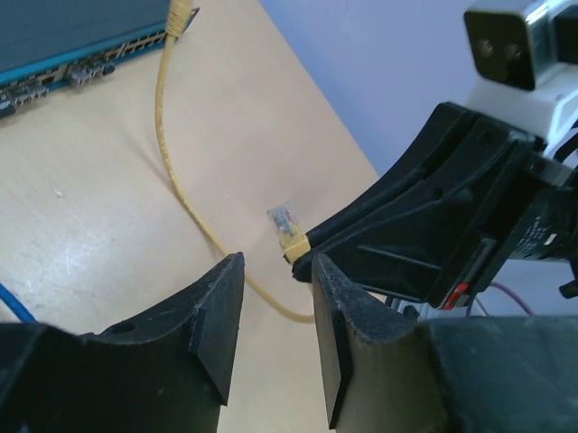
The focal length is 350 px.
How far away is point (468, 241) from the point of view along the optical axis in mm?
176

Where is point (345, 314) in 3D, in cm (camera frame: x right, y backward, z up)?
(1.2, -8.2, -2.1)

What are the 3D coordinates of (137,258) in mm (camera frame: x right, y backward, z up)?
(-123, -282, -30)

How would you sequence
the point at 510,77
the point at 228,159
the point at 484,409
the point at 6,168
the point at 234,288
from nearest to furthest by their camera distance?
the point at 484,409 → the point at 234,288 → the point at 510,77 → the point at 6,168 → the point at 228,159

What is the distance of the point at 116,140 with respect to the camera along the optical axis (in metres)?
0.307

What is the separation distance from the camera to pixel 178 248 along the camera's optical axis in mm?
310

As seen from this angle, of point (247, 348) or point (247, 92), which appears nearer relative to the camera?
point (247, 348)

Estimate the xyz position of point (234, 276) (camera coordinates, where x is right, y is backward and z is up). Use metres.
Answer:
(-0.021, -0.130, -0.020)

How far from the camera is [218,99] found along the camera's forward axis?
41.7cm

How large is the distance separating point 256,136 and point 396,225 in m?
0.302

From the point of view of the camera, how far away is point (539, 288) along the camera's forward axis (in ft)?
2.007

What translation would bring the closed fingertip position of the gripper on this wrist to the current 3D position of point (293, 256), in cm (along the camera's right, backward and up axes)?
(0.7, -2.6, -0.1)

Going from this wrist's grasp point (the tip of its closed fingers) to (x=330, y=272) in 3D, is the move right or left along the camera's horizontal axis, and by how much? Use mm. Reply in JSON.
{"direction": "right", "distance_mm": 18}

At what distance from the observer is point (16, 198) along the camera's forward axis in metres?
0.240

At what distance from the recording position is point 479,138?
16.3cm

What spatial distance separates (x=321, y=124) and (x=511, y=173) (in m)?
0.428

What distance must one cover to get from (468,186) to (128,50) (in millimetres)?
322

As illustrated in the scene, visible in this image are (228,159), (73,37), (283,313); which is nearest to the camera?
(73,37)

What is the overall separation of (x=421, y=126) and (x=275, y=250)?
37.3cm

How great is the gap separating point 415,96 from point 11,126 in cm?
53.9

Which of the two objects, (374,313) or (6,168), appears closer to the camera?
(374,313)

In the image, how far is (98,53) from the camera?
0.291 metres

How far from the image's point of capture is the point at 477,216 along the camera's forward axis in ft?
0.559

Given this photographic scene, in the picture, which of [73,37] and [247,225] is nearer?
[73,37]

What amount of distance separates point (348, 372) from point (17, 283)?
0.805ft

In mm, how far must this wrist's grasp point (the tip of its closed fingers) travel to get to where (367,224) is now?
52

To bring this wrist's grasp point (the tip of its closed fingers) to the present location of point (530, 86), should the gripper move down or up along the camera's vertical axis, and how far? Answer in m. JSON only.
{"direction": "up", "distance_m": 0.080}
